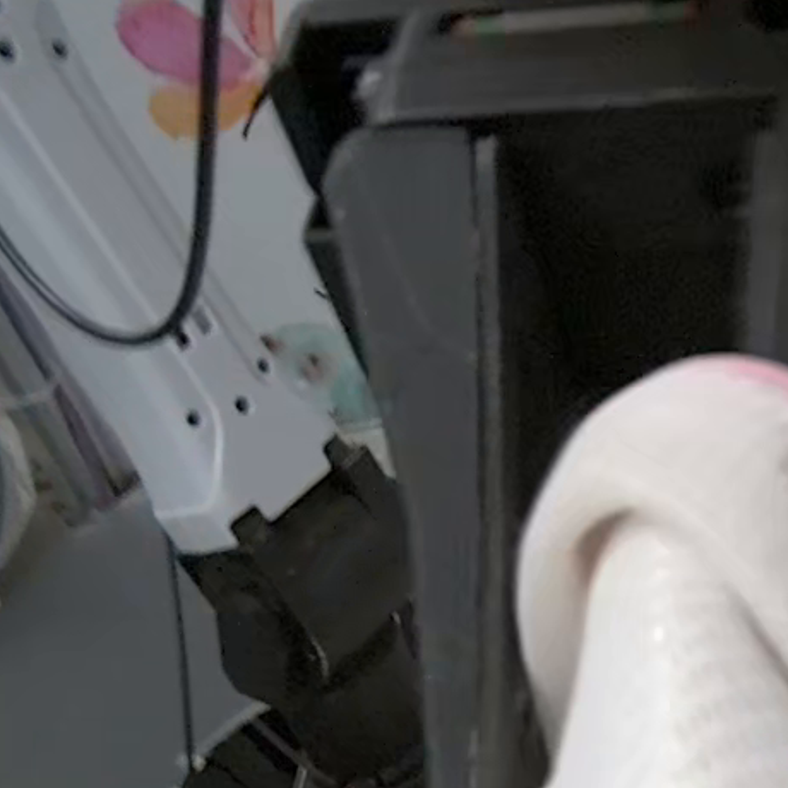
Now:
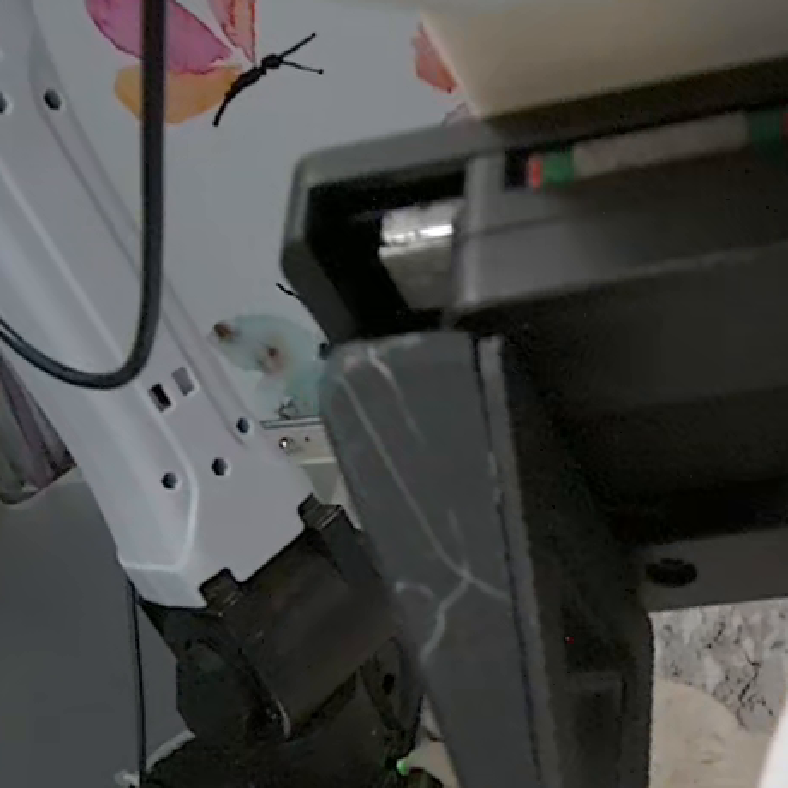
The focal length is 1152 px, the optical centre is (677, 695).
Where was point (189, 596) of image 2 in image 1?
[221, 539]
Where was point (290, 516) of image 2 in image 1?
[316, 455]
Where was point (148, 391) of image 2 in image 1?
[174, 340]
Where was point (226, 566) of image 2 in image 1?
[254, 503]
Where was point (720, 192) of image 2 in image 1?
moved
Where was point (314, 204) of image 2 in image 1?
moved
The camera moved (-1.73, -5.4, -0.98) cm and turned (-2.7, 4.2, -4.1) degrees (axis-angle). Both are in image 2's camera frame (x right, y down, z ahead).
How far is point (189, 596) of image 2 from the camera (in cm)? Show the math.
In image 1: (221, 539)
Lens distortion: small, but non-square pixels can throw off triangulation
Depth ~ 42.9 cm
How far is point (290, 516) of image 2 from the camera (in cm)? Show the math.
In image 1: (316, 455)
Lens distortion: small, but non-square pixels can throw off triangulation
Depth ~ 44.8 cm
